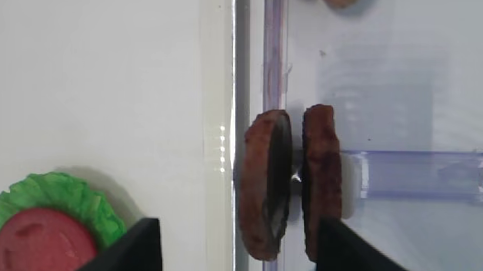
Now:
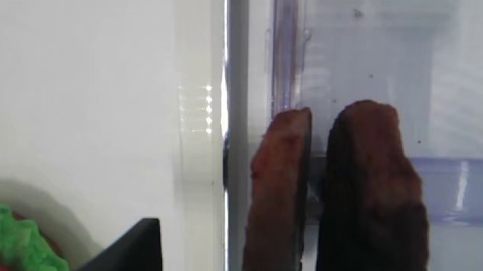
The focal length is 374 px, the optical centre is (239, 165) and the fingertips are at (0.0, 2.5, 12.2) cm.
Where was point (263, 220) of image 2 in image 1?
[251, 163]
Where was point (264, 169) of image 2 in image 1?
[251, 136]
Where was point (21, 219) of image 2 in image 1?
[93, 192]
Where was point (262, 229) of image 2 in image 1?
[250, 167]
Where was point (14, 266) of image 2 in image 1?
[87, 224]
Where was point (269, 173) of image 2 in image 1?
[254, 138]
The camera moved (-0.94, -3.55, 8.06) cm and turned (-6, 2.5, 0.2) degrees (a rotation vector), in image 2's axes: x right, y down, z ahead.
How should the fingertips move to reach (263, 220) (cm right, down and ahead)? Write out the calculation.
In image 1: (251, 163)
Lens distortion: small
Without the rotation = (251, 163) rotated by (6, -2.5, -0.2) degrees = (235, 124)
Disparity in y = 124 - 220 = -96 px
Pixels from centre = 124 - 165 = -41 px
Depth = (focal length * move down - pixels from centre * move ahead) / disparity = (374 * (-3.55) - (-41) * 8.06) / (-96) = (-1327.7 - (-330.46)) / (-96) = -997.24 / (-96) = 10.4 cm
Right of the camera = (x - centre x) * depth / focal length = (263 - 239) * 10.4 / 374 = 0.7 cm
Down from the camera = (y - centre y) * depth / focal length = (220 - 165) * 10.4 / 374 = 1.5 cm
Offset = (right, down, depth) - fingertips = (0.7, 1.5, 10.4) - (0.0, 2.5, 12.2) = (0.7, -1.0, -1.8) cm
Between the fingers? maybe
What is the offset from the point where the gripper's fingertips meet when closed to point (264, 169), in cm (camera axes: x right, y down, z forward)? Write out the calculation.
In image 1: (251, 136)
Lens distortion: small
Without the rotation = (251, 136) rotated by (6, -2.5, -0.2) degrees = (235, 96)
Disparity in y = 96 - 169 = -73 px
Pixels from centre = 96 - 165 = -69 px
Depth = (focal length * move down - pixels from centre * move ahead) / disparity = (374 * (-3.55) - (-69) * 8.06) / (-73) = (-1327.7 - (-556.14)) / (-73) = -771.56 / (-73) = 10.6 cm
Right of the camera = (x - centre x) * depth / focal length = (264 - 239) * 10.6 / 374 = 0.7 cm
Down from the camera = (y - centre y) * depth / focal length = (169 - 165) * 10.6 / 374 = 0.1 cm
Offset = (right, down, depth) - fingertips = (0.7, 0.1, 10.6) - (0.0, 2.5, 12.2) = (0.7, -2.4, -1.6) cm
Between the fingers? no
